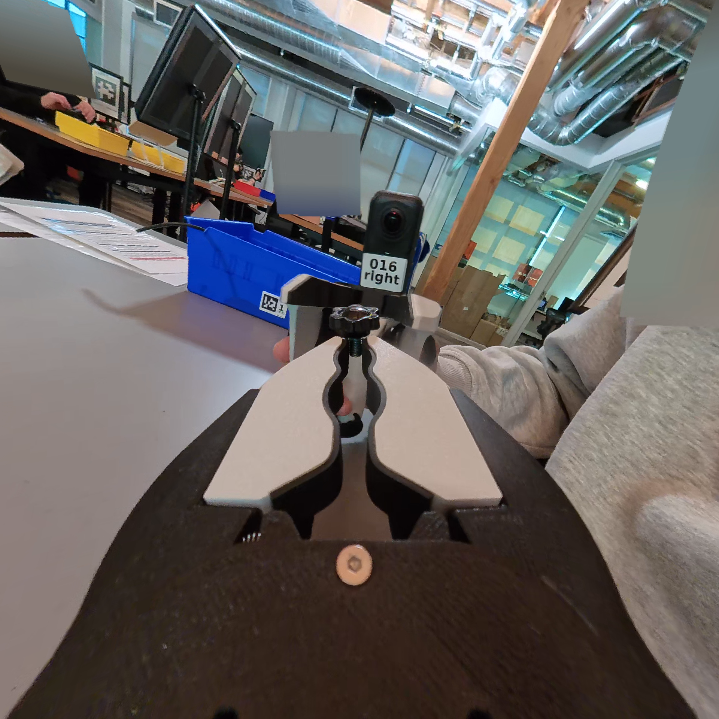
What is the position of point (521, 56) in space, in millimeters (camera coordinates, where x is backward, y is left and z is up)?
(-3147, -1686, 3163)

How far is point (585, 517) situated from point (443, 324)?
15.228 ft

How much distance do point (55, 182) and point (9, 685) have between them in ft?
17.40

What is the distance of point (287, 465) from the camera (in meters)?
0.07

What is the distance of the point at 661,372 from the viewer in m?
0.21

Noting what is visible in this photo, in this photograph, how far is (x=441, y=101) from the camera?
14.328ft

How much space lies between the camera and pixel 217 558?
0.05 metres

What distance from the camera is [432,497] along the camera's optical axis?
0.06 m

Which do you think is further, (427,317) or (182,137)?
(182,137)

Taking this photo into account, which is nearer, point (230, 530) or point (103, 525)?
point (230, 530)

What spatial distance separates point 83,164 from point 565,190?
5.77m

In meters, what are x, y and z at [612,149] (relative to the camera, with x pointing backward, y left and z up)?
(-3.272, -2.740, 2.281)

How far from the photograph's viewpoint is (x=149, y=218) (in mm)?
3901

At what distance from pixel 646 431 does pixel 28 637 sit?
12.95 inches

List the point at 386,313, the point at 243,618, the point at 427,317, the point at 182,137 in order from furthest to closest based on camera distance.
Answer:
the point at 182,137 → the point at 386,313 → the point at 427,317 → the point at 243,618

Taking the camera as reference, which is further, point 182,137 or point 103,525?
point 182,137

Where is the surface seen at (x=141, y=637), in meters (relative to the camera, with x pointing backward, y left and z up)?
(-0.042, 0.031, -0.039)

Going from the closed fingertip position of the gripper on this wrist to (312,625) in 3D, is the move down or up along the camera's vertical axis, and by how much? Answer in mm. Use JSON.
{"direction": "down", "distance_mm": 48}

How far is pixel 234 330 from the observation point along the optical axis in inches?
15.59

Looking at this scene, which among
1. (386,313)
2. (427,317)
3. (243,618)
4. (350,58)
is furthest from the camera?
(350,58)

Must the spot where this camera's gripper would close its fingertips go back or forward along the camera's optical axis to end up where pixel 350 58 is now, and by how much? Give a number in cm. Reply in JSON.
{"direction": "forward", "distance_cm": 416.7}

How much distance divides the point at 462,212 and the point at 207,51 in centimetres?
227.9

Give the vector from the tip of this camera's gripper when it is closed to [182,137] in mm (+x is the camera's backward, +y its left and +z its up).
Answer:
(-876, 597, 743)

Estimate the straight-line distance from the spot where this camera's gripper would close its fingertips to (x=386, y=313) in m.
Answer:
0.07

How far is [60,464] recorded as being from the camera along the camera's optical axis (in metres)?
0.17

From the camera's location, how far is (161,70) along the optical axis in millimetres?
801

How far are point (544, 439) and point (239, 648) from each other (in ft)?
1.24
